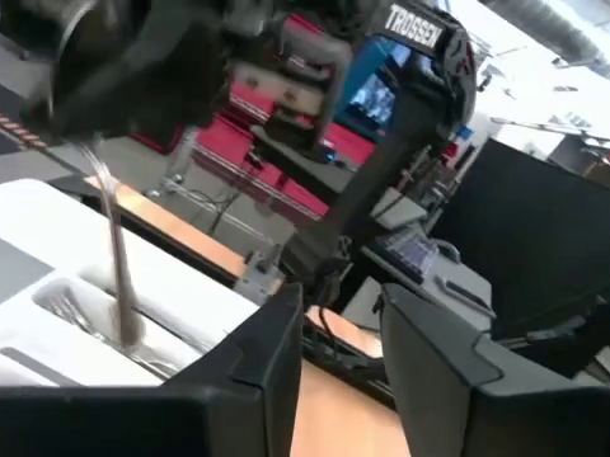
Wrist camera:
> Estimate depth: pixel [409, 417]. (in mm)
83
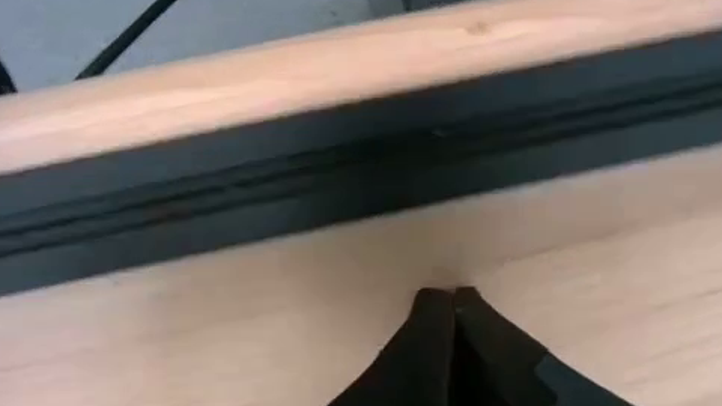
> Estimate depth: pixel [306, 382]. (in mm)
101
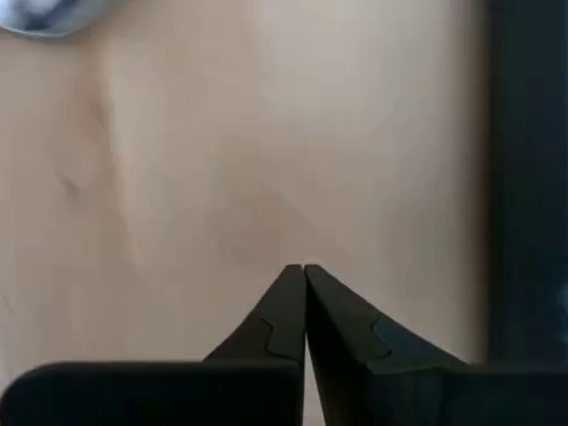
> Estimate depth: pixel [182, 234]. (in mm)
118
